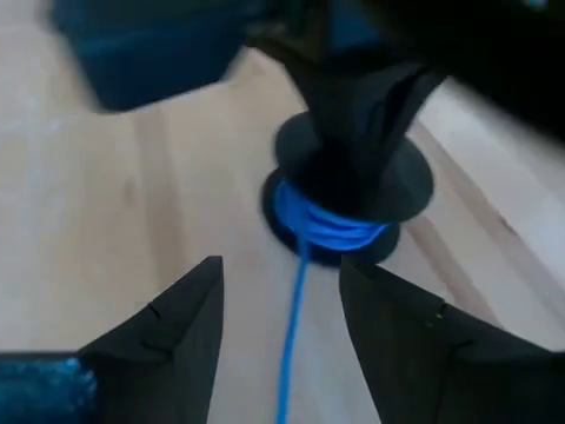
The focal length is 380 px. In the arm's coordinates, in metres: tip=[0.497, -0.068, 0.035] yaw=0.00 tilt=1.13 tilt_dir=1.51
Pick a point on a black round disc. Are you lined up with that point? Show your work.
Black round disc: at (379, 249)
Going straight down, the gripper lands at: (264, 329)
Gap right in the image ≈ 0.050 m
Gap up in the image ≈ 0.037 m
Image right, in the arm's axes = (cos(yaw), sin(yaw)) = (cos(0.00), sin(0.00)) = (1.000, 0.000)
Image up, in the arm's axes = (-sin(yaw), cos(yaw)) = (0.000, 1.000)
Move = gap right * image right + gap up * image up = 0.050 * (1.000, 0.000) + 0.037 * (0.000, 1.000) = (0.050, 0.037) m
New position = tip + move = (0.497, -0.068) + (0.050, 0.037) = (0.547, -0.031) m
Length of the move = sqrt(0.050^2 + 0.037^2) = 0.062 m
Lined up (within 0.02 m)? 0.062 >= 0.02, so no
